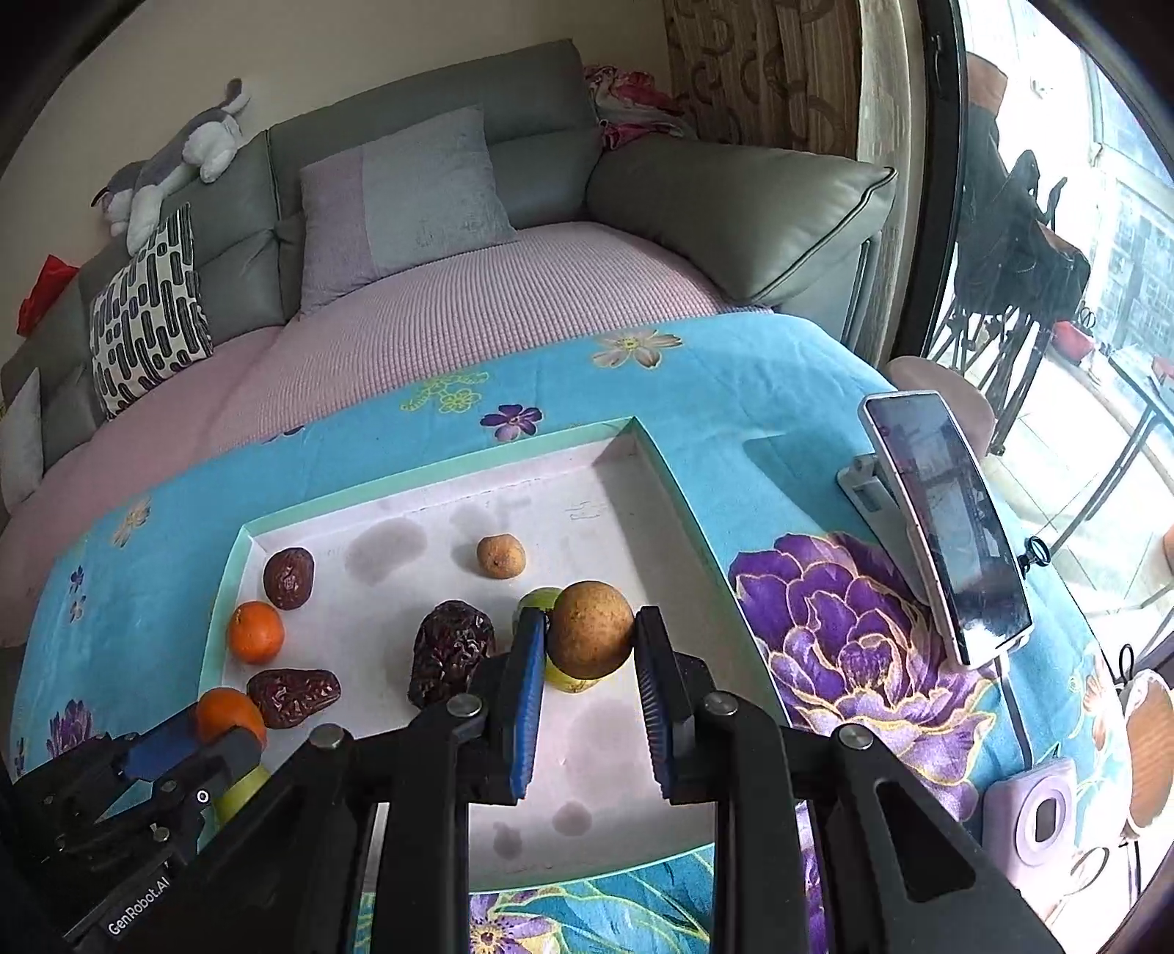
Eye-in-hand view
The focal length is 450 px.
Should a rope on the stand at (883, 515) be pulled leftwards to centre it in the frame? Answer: Yes.
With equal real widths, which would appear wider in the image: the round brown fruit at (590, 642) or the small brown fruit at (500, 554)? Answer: The round brown fruit.
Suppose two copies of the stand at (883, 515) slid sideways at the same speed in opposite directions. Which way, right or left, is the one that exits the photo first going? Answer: Right.
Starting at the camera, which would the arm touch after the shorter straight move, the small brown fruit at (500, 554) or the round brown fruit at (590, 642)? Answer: The round brown fruit.
